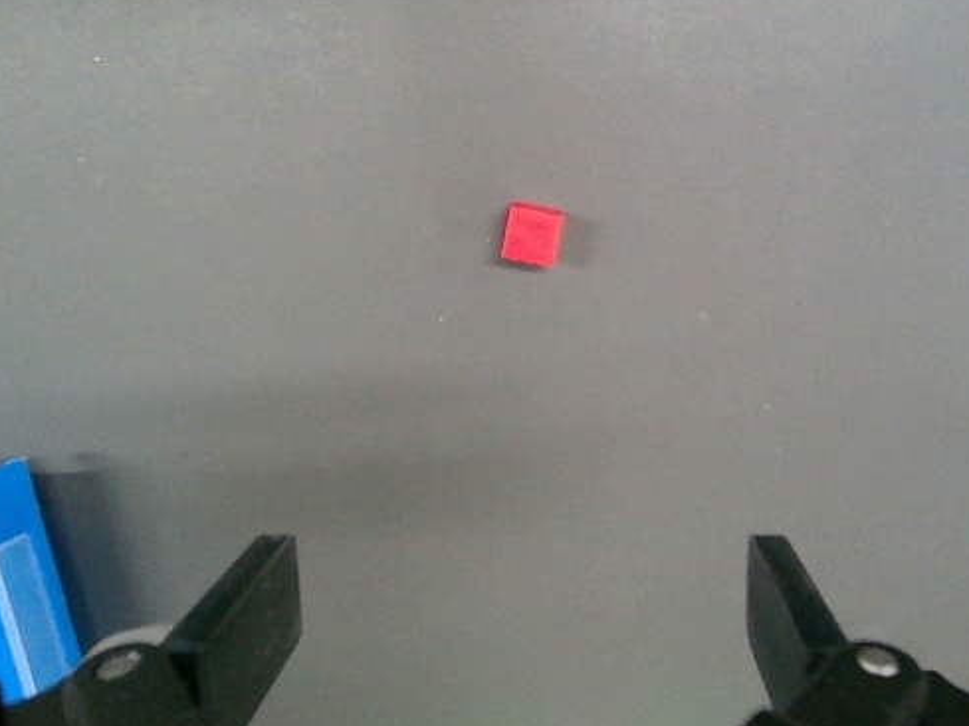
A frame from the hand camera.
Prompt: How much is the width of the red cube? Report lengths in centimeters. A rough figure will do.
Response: about 4 cm

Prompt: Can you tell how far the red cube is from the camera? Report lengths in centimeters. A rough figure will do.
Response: about 53 cm

